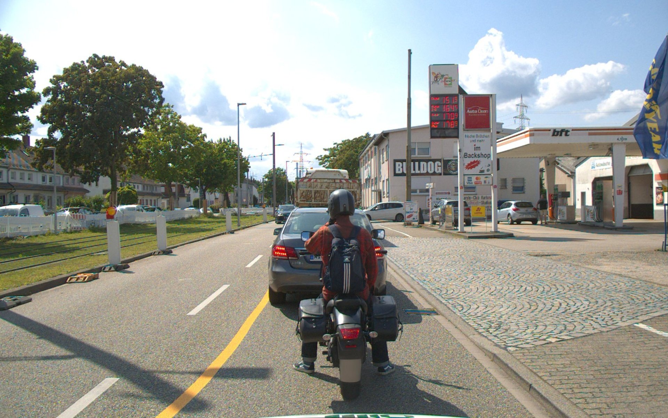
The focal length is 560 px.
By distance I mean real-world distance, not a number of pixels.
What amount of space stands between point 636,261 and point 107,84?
1395 inches

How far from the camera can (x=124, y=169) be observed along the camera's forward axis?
46.0 metres

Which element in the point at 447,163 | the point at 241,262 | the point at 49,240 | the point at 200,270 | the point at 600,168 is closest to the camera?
the point at 200,270

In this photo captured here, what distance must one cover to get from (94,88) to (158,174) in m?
16.3

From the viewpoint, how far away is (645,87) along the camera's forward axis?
17087mm

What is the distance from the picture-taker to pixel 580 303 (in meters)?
8.23

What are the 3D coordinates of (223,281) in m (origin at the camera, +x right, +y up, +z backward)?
(-2.36, -1.46, -11.41)

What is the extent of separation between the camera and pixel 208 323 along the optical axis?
24.4 ft

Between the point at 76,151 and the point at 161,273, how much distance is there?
91.1 feet

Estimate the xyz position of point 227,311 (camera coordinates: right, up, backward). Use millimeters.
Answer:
(-1636, -1468, -8200)

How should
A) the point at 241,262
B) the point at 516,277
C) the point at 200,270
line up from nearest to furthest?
the point at 516,277 < the point at 200,270 < the point at 241,262

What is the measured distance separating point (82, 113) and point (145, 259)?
25.7m

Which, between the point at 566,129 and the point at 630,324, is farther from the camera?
the point at 566,129

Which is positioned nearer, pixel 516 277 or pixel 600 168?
pixel 516 277

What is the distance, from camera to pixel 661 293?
880 centimetres

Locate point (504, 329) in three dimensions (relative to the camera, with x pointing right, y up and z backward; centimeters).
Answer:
(201, -144, -686)

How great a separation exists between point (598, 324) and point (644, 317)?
28.1 inches

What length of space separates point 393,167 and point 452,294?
40663 mm

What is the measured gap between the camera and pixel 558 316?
7.45m

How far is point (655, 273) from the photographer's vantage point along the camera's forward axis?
1116 cm

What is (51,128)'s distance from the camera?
40414 millimetres

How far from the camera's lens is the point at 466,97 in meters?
25.6

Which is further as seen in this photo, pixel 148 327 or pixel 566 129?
pixel 566 129
